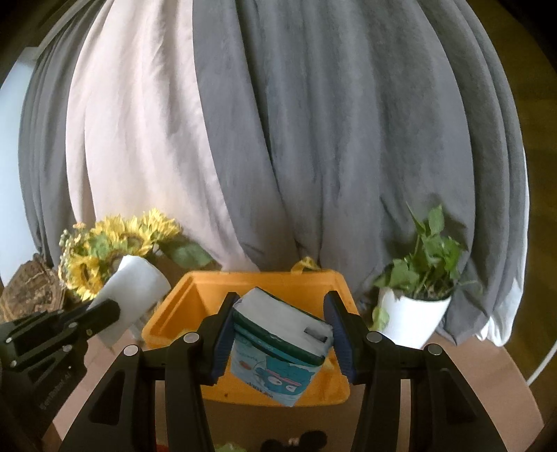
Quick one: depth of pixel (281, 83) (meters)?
0.298 meters.
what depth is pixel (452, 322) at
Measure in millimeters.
336 millimeters or so.
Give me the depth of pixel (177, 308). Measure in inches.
11.9 inches from the camera.
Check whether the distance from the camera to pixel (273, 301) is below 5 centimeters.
no
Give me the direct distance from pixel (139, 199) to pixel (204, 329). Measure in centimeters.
Around 46.4 centimeters, point to point.
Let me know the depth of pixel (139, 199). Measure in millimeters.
I'd estimate 413 millimeters.
